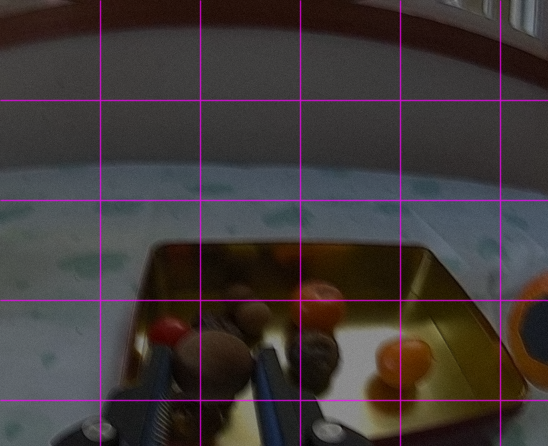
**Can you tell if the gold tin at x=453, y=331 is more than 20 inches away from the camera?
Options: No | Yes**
No

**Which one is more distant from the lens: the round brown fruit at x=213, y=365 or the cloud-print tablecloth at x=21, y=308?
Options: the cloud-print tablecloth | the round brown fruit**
the cloud-print tablecloth

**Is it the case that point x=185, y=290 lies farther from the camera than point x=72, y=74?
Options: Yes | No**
No

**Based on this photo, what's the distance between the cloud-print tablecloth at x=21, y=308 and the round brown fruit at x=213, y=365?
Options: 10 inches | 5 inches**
10 inches

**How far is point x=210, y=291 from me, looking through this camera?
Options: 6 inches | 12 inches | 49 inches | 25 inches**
12 inches

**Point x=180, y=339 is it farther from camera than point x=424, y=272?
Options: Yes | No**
No

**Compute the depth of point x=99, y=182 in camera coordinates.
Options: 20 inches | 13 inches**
20 inches

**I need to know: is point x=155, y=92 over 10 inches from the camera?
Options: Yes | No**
Yes

